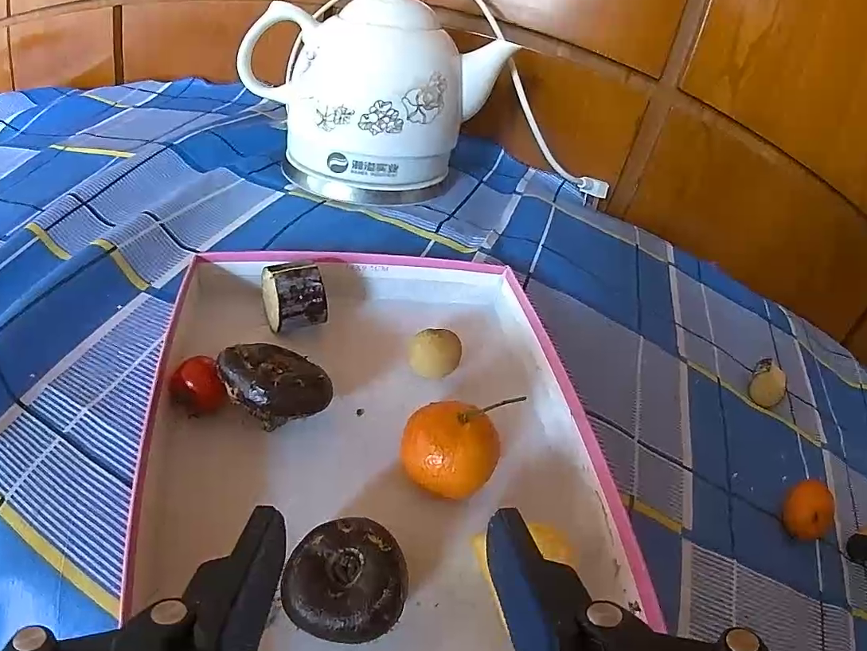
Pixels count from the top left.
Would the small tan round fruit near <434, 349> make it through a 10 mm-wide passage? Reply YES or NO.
NO
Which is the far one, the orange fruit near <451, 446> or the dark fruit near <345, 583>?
That's the orange fruit.
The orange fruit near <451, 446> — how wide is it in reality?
My estimate is 40 mm.
